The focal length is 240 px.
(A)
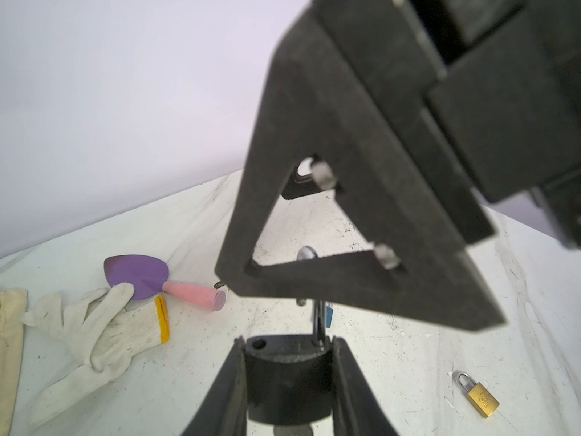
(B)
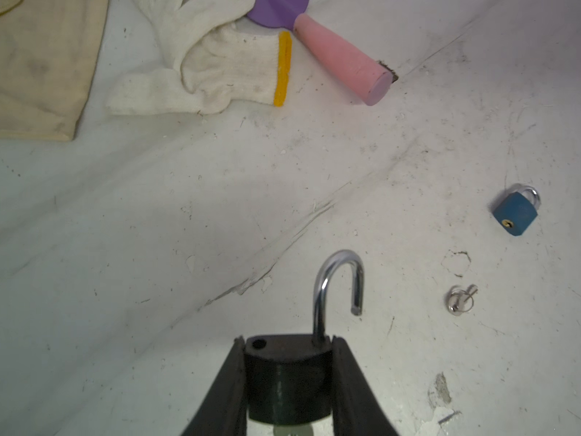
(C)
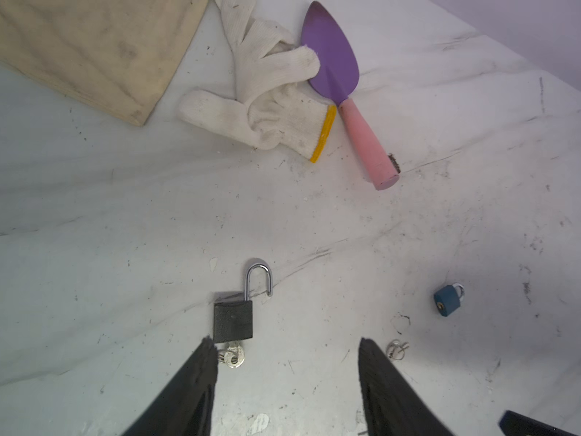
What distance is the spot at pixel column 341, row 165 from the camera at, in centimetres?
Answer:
27.4 cm
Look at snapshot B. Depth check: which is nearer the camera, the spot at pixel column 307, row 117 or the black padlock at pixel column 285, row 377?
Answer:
The black padlock at pixel column 285, row 377
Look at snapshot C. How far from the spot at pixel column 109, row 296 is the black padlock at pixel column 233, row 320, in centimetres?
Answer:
9.6 cm
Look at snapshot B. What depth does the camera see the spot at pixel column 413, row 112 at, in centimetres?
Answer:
22.0 cm
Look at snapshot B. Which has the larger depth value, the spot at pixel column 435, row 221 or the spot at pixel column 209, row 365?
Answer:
The spot at pixel column 435, row 221
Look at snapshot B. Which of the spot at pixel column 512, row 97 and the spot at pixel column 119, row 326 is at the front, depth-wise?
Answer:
The spot at pixel column 119, row 326
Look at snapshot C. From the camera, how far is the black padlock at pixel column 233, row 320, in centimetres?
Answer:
20.2 cm
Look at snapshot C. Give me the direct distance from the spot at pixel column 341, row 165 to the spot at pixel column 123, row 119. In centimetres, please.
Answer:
21.2 cm
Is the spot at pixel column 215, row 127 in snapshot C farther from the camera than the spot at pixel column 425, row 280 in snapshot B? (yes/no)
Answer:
Yes
